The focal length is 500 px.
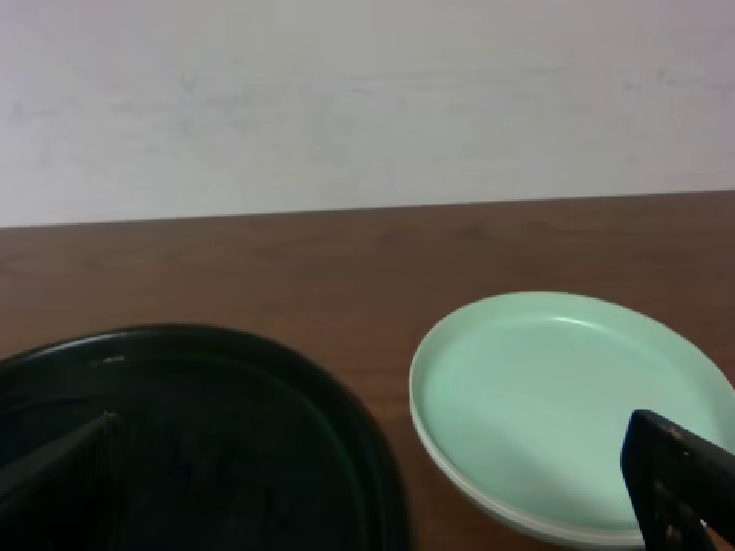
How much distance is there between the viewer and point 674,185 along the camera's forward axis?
1.931 feet

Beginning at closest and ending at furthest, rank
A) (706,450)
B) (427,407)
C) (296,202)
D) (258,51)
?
(706,450) < (427,407) < (258,51) < (296,202)

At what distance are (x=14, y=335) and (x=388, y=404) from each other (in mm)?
338

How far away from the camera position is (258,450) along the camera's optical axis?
0.994 feet

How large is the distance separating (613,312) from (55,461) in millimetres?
352

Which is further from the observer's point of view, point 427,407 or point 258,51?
point 258,51

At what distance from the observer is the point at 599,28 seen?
0.506 metres

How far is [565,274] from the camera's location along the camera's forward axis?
456 mm

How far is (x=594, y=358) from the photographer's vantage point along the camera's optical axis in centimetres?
34.0

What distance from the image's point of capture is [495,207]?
23.36 inches

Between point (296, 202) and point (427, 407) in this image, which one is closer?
point (427, 407)

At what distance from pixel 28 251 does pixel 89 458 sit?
1.996 ft

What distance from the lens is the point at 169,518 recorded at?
26.9 centimetres

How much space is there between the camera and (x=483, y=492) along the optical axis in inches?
9.67

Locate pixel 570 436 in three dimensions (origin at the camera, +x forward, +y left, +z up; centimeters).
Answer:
(29.4, -12.0, -9.6)

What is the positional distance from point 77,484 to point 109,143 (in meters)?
0.597

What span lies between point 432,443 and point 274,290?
0.241 metres

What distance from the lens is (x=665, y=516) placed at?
0.077 metres

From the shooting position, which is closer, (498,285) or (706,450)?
(706,450)

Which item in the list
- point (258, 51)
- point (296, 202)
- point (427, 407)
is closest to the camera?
point (427, 407)

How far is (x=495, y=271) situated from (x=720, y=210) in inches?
11.47

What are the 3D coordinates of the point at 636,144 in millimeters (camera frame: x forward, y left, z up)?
(566, -309, 150)

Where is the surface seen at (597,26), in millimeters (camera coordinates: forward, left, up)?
(505, -237, 256)
